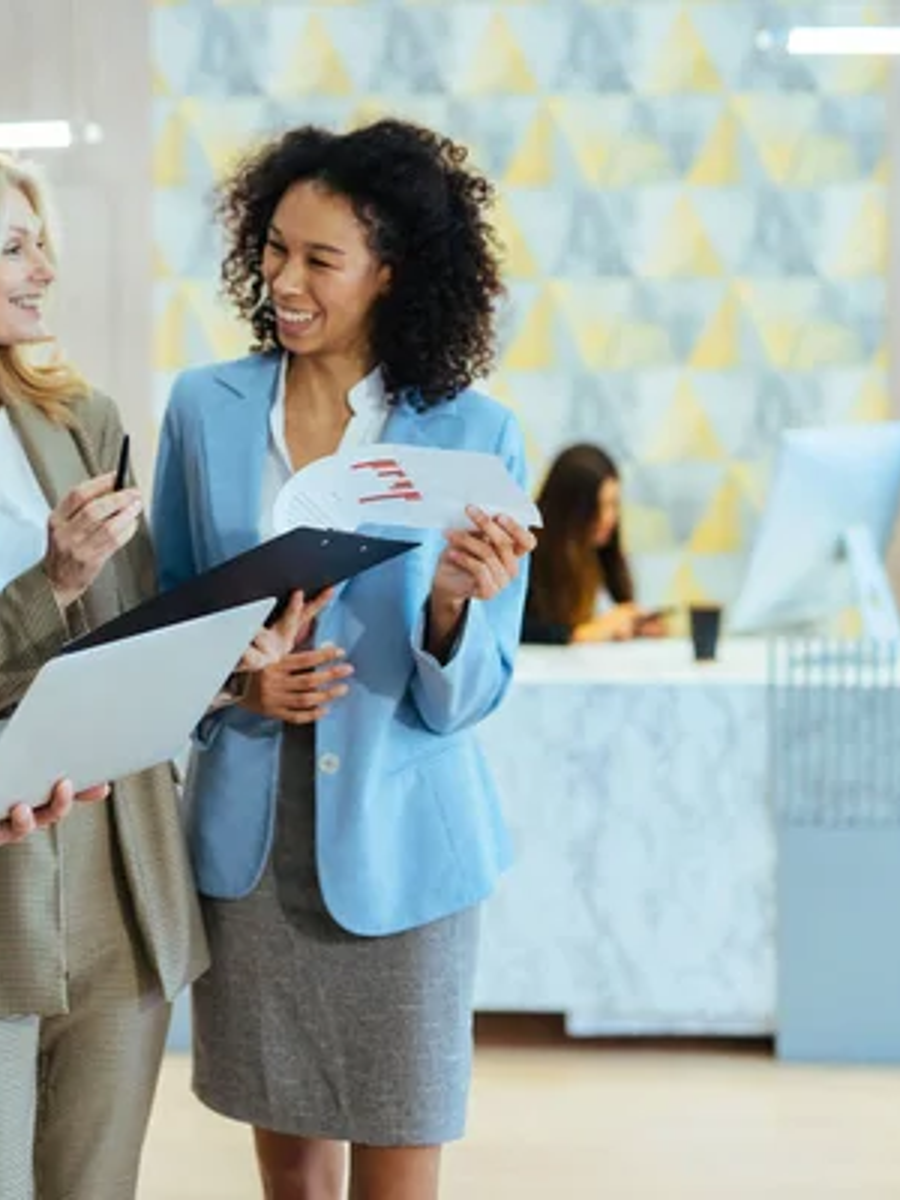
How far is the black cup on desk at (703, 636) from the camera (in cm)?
523.0
